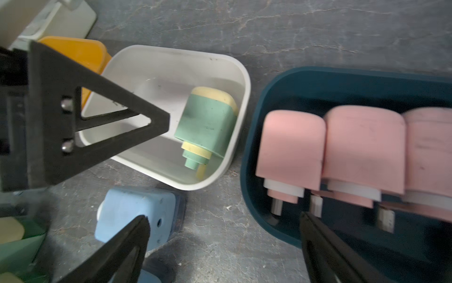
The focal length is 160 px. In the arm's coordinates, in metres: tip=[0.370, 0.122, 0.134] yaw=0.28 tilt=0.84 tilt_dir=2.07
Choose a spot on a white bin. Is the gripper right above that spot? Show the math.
White bin: at (159, 73)
Where the gripper would land: (245, 211)
Gap right in the image ≈ -0.157 m
Gap up in the image ≈ 0.230 m
Image right, in the arm's axes = (cos(yaw), sin(yaw)) = (cos(0.28), sin(0.28)) = (0.961, 0.276)
Image up, in the arm's axes = (-sin(yaw), cos(yaw)) = (-0.276, 0.961)
Move = gap right × image right + gap up × image up = -0.157 × (0.961, 0.276) + 0.230 × (-0.276, 0.961) = (-0.214, 0.178) m
Target = tip + move = (0.370, 0.122) + (-0.214, 0.178) = (0.156, 0.300) m
Distance to move = √((-0.214)² + 0.178²) = 0.278 m
Lined up (within 0.02 m)? 0.278 ≥ 0.02, so no
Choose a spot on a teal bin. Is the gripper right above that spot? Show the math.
Teal bin: at (410, 255)
Where the gripper would land: (245, 211)
Gap right in the image ≈ 0.165 m
Gap up in the image ≈ -0.034 m
Image right, in the arm's axes = (cos(yaw), sin(yaw)) = (cos(0.28), sin(0.28)) = (0.961, 0.276)
Image up, in the arm's axes = (-sin(yaw), cos(yaw)) = (-0.276, 0.961)
Move = gap right × image right + gap up × image up = 0.165 × (0.961, 0.276) + (-0.034) × (-0.276, 0.961) = (0.168, 0.013) m
Target = tip + move = (0.370, 0.122) + (0.168, 0.013) = (0.538, 0.135) m
Distance to move = √(0.168² + 0.013²) = 0.169 m
Lined up (within 0.02 m)? 0.169 ≥ 0.02, so no
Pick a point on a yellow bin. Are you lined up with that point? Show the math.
Yellow bin: at (87, 51)
Where the gripper would land: (245, 211)
Gap right in the image ≈ -0.313 m
Gap up in the image ≈ 0.283 m
Image right, in the arm's axes = (cos(yaw), sin(yaw)) = (cos(0.28), sin(0.28)) = (0.961, 0.276)
Image up, in the arm's axes = (-sin(yaw), cos(yaw)) = (-0.276, 0.961)
Move = gap right × image right + gap up × image up = -0.313 × (0.961, 0.276) + 0.283 × (-0.276, 0.961) = (-0.379, 0.186) m
Target = tip + move = (0.370, 0.122) + (-0.379, 0.186) = (-0.009, 0.308) m
Distance to move = √((-0.379)² + 0.186²) = 0.422 m
Lined up (within 0.02 m)? 0.422 ≥ 0.02, so no
